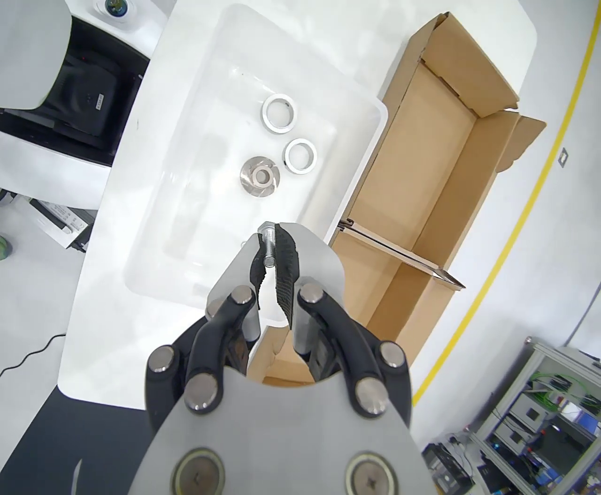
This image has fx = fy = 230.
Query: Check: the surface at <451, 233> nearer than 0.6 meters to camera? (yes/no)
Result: yes
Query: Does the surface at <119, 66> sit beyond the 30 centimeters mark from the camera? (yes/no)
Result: yes
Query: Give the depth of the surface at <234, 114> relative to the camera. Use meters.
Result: 0.293 meters
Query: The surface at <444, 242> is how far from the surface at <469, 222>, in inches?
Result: 2.2 inches
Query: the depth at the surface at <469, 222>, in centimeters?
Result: 38.7 centimeters
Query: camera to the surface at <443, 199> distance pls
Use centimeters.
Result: 41.7 centimeters
